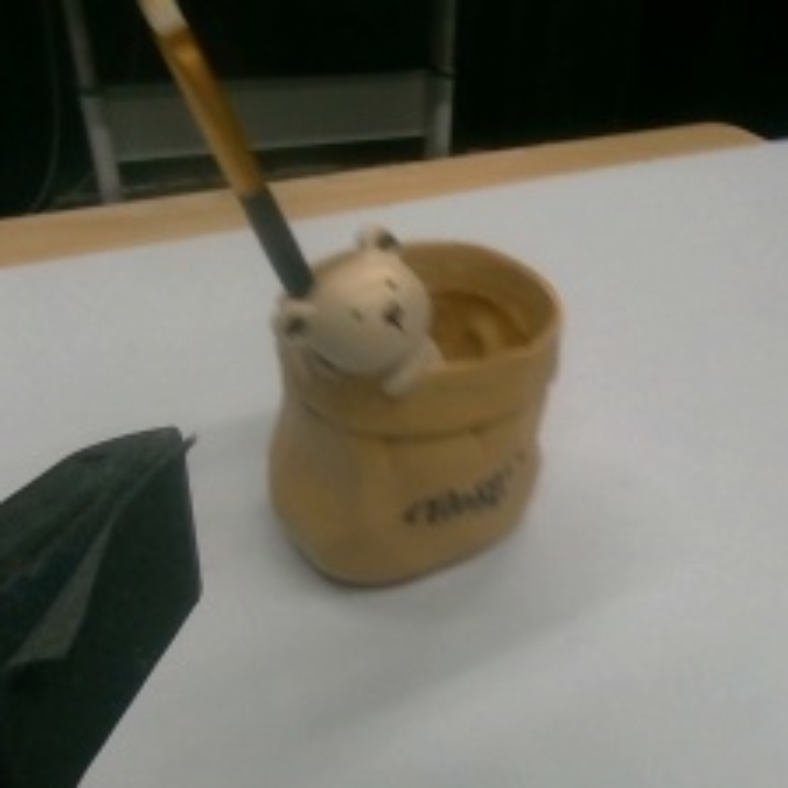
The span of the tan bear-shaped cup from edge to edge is 7.2 cm.
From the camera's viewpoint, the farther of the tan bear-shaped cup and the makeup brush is the tan bear-shaped cup.
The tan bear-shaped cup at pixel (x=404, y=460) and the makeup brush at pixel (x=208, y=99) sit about 9.3 cm from each other.
